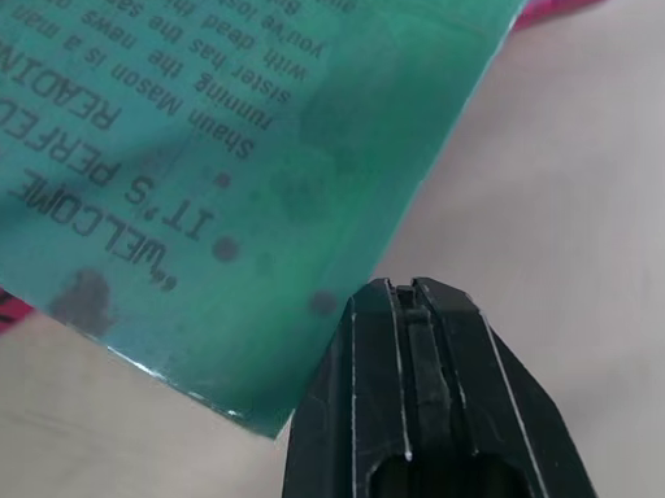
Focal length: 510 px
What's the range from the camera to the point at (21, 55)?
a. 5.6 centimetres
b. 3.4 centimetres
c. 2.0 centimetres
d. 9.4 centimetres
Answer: d. 9.4 centimetres
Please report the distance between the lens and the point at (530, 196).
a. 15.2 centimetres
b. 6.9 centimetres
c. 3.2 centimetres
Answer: a. 15.2 centimetres
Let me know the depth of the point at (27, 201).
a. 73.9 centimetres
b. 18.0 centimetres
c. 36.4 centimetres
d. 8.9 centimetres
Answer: d. 8.9 centimetres
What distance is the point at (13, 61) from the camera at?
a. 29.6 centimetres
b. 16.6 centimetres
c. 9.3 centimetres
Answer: c. 9.3 centimetres
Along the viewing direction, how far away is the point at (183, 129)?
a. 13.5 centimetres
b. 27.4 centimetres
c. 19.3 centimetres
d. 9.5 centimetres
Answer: d. 9.5 centimetres
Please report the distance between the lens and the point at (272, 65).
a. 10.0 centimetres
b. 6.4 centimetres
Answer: a. 10.0 centimetres
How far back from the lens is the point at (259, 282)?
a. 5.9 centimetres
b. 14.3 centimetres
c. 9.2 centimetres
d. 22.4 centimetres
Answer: c. 9.2 centimetres
